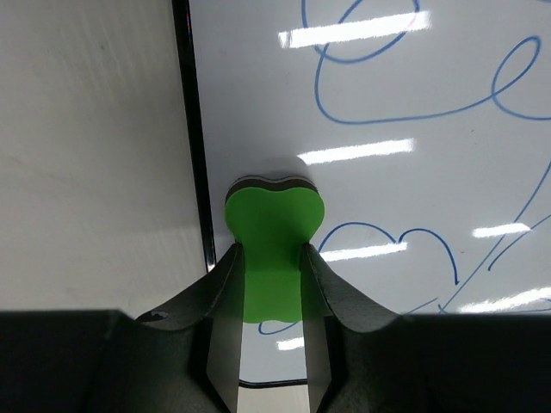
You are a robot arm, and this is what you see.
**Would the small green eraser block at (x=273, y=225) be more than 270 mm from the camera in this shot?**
No.

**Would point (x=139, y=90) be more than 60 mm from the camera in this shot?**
Yes.

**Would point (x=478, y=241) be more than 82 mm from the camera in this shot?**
Yes.

